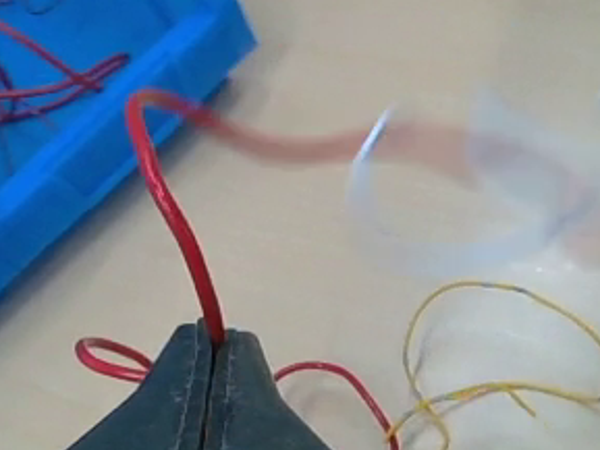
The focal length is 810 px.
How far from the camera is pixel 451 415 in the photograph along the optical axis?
0.30 metres

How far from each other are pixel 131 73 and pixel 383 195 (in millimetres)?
121

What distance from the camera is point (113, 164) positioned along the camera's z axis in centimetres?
36.2

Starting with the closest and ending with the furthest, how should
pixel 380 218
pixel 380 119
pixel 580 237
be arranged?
pixel 580 237
pixel 380 218
pixel 380 119

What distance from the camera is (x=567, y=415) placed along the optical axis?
0.29 metres

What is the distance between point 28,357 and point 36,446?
0.141ft

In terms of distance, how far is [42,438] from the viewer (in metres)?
0.34

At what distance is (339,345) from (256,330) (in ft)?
0.12

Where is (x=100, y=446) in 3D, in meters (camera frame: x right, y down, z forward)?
(-0.022, 0.025, 0.088)

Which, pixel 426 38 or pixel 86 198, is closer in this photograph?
pixel 86 198

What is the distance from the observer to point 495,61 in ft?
1.23

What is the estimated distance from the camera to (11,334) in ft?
1.20

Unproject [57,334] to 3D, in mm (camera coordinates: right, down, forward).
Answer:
(-110, 50, 360)

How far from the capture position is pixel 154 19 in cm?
42.2

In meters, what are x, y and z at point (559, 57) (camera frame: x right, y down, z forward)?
(0.113, -0.074, 0.366)

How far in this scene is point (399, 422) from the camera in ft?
0.99

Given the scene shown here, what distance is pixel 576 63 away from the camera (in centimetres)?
36.1

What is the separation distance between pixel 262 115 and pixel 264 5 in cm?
7.2

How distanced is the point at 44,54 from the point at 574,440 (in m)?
0.33

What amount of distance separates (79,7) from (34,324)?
19.3 centimetres

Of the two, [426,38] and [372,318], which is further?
[426,38]

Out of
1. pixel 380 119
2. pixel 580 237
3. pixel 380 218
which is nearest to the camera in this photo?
pixel 580 237

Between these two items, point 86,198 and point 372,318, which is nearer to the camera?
point 372,318
